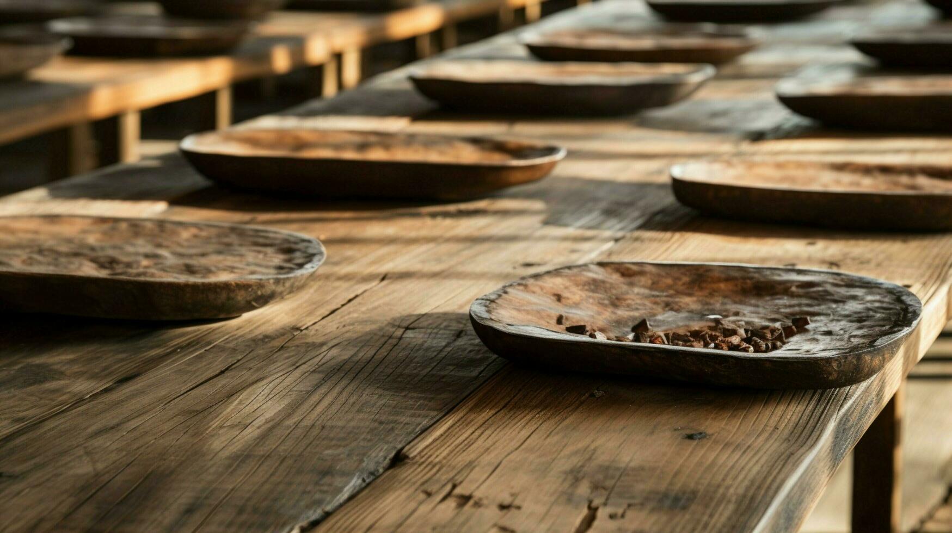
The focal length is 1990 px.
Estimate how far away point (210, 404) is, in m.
1.417
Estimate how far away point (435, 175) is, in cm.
201.4
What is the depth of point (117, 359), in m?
1.509
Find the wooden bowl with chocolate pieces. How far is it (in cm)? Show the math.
Pixel: (701, 323)
Opposite edges: (473, 319), (915, 327)
Size in pixels = sqrt((915 - 473)^2 + (327 - 319)^2) = 442 px
Physical size: about 34.0 cm
Depth = focal length * physical size / size in pixels = 1990 * 34.0 / 442 = 153.1 cm
